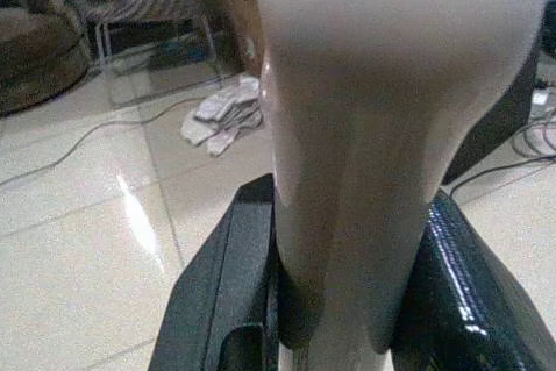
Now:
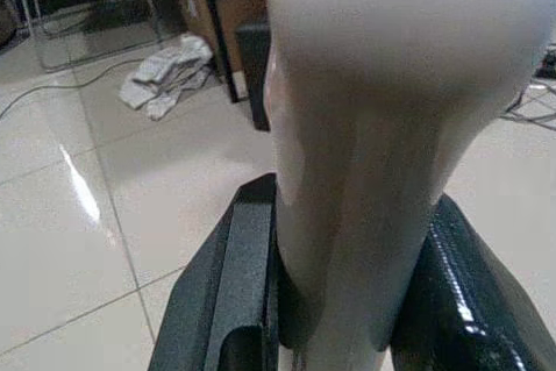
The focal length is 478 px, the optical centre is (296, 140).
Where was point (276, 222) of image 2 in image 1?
on the gripper
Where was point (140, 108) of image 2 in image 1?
[200, 145]
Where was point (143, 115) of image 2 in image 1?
[203, 152]
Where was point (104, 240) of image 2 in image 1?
[159, 272]
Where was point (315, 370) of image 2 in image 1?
on the gripper
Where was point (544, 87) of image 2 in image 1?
out of view
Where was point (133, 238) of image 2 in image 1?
hidden
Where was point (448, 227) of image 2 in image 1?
on the gripper
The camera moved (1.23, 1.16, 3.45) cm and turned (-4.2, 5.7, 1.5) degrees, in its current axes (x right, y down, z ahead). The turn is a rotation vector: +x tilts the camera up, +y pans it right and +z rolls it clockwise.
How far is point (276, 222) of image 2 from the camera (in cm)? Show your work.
In image 1: it moves with the camera, so can't triangulate
Depth by eye: about 6.7 cm
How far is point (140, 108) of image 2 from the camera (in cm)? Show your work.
In image 1: (200, 145)
Lens distortion: small
Without the rotation = (200, 145) rotated by (4.2, -5.7, -1.5) degrees = (149, 113)
Parallax in x = 149 - 140 = 9 px, too small to triangulate
Depth by eye: about 131.3 cm
